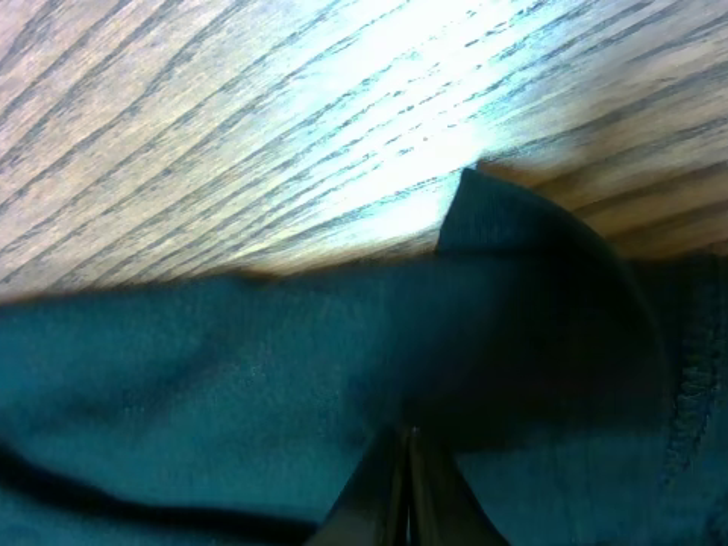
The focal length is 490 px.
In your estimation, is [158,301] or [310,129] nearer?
[310,129]

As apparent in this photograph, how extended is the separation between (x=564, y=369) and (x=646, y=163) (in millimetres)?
49

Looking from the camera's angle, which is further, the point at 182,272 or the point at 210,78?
the point at 182,272

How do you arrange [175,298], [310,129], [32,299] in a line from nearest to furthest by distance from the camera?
1. [310,129]
2. [175,298]
3. [32,299]

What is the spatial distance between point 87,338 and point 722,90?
0.176 m

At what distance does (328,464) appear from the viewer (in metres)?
0.144

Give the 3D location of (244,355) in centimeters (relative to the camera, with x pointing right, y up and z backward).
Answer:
(-3.2, -2.3, -13.8)

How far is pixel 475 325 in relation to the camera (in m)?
0.116

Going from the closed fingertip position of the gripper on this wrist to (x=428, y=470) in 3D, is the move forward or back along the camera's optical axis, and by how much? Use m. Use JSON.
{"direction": "back", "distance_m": 0.023}

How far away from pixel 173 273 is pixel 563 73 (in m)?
0.117

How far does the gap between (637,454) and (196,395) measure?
0.118 m

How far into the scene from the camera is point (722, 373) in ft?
0.312

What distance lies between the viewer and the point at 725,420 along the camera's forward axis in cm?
9.8

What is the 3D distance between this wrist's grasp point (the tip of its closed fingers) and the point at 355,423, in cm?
4.4

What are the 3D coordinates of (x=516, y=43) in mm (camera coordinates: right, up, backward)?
(32, 48, -101)

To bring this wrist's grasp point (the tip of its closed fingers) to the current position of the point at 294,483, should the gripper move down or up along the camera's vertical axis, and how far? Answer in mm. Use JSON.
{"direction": "down", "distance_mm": 29}

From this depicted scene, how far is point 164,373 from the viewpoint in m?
0.151

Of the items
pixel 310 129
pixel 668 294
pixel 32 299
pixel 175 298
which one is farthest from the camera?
pixel 32 299

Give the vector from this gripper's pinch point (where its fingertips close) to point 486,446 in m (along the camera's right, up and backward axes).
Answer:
(0.023, -0.009, -0.027)

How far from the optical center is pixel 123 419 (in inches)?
6.32

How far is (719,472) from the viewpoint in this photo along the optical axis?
4.11 inches

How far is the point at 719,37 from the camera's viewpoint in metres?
0.089

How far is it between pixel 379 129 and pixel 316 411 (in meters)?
0.078

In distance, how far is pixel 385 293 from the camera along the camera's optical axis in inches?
4.74

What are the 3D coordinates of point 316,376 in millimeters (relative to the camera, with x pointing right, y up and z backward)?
(-13, -28, -135)

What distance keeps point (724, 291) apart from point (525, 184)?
4.6 centimetres
